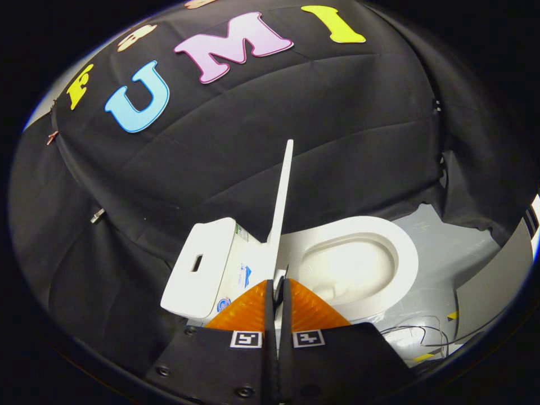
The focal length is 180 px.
Estimate the true distance between the tank at (198, 264) and the open bowl at (358, 265). In inches, please. No need to be exact.
around 22 inches
need distance the spot at (315, 155) to the spot at (340, 136)
In inches, please. No need to be exact.
around 5 inches
depth of the open bowl at (358, 265)
In inches, please. No need to be exact.
around 23 inches
How far from the camera would you say the spot at (368, 85) is? In inches, please. No need to be exact.
around 20 inches
From this vantage point, how far off is the tank at (198, 264)? In inches, please. No need to be exact.
around 20 inches
Assess if the spot at (213, 307) is at a larger distance from the camera than the spot at (121, 215). True or false?
false
